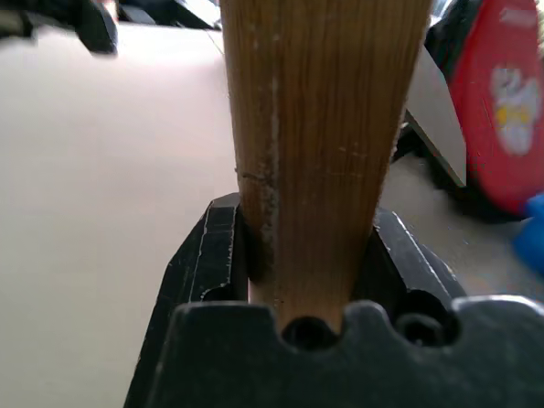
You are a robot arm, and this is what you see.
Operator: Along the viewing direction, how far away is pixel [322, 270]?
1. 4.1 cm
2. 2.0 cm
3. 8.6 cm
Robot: 3.
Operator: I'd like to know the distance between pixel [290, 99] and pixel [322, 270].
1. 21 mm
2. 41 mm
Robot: 2.
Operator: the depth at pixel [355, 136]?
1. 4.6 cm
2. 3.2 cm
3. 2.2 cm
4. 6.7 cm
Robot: 4.
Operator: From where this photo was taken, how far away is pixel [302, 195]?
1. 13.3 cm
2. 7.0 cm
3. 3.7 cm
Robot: 2.
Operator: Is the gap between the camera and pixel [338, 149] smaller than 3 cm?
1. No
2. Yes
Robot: 1.
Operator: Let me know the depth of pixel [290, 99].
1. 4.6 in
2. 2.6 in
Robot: 2.
